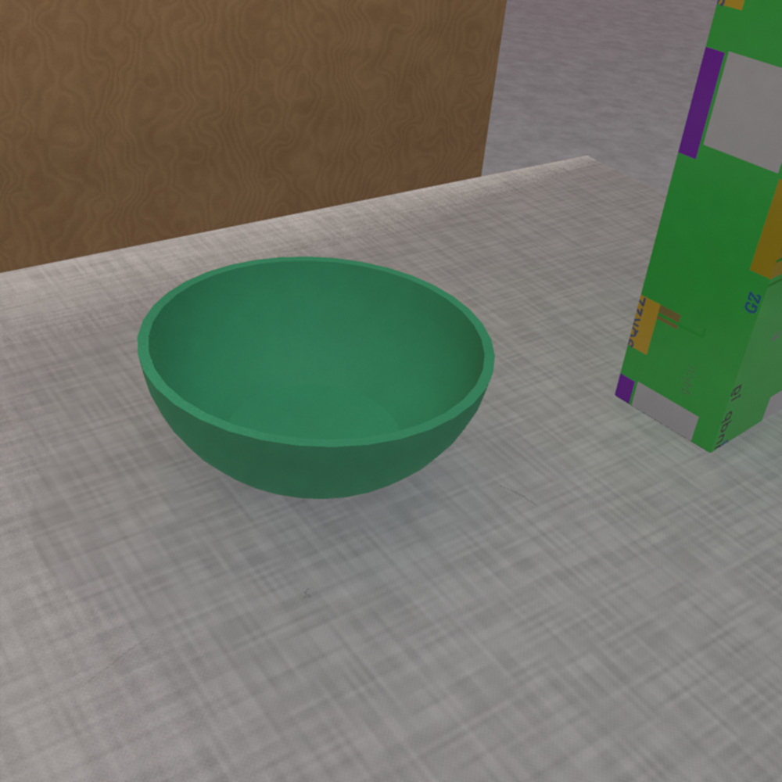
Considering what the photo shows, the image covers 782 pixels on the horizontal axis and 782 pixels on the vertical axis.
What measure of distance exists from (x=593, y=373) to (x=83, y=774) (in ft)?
0.718

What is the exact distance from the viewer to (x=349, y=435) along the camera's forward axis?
0.304m

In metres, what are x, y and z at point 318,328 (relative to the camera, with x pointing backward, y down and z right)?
(-0.328, -0.021, -0.024)

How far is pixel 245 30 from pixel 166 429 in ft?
0.862

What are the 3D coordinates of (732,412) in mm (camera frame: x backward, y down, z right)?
(-314, 7, 109)

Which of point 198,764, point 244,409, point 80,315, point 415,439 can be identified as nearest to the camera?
point 198,764

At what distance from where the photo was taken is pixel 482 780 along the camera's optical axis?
214mm

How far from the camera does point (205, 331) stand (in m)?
0.310

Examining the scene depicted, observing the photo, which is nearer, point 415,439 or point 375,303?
point 415,439

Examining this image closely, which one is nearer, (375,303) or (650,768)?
(650,768)

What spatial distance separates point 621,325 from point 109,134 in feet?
0.858

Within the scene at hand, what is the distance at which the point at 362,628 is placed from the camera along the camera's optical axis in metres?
0.246

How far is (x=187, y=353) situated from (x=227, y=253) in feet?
0.368

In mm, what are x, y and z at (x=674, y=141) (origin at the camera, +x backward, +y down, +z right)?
(-3063, -774, 881)

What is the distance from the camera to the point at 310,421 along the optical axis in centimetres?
30.8

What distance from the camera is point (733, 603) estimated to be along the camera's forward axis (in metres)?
0.264

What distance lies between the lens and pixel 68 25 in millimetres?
437

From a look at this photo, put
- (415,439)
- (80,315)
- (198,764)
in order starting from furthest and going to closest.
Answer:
(80,315) → (415,439) → (198,764)

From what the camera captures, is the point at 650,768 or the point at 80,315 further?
the point at 80,315

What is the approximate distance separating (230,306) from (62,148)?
200 millimetres

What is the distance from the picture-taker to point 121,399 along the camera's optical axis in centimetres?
31.6

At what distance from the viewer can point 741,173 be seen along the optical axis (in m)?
0.279

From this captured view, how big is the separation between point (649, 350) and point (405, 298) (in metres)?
0.082
